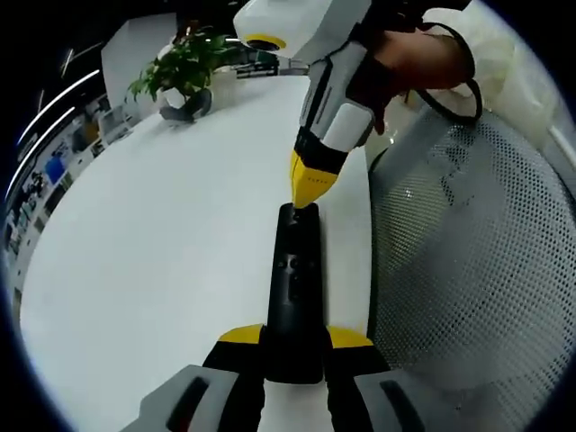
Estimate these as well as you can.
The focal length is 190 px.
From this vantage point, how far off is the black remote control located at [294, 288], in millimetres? 122 mm
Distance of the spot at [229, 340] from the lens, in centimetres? 7.8 cm
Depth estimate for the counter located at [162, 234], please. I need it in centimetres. 17.9 cm
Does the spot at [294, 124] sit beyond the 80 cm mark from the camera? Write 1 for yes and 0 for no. 0
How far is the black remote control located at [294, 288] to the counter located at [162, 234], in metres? 0.167 m
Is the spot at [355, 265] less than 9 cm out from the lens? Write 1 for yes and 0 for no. 0
